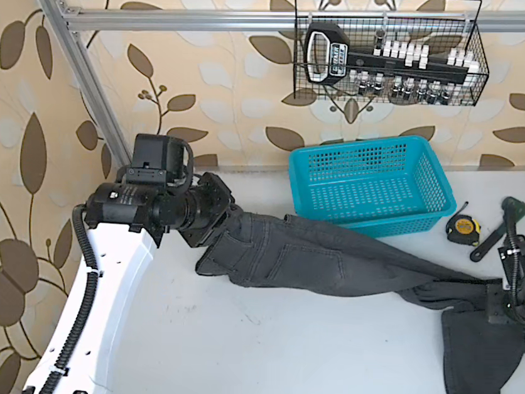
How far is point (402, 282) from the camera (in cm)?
88.8
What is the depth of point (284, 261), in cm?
80.1
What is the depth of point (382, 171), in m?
1.201
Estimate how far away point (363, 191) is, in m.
1.184
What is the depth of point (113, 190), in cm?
51.9
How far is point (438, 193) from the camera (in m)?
1.080
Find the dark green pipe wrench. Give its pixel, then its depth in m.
(515, 208), 1.129 m
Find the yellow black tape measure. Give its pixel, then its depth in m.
(463, 229), 1.066 m
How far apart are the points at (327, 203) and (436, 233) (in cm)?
27.7
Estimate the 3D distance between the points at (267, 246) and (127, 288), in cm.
31.0
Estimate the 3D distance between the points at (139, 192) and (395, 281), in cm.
52.4
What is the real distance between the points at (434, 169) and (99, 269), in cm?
81.9
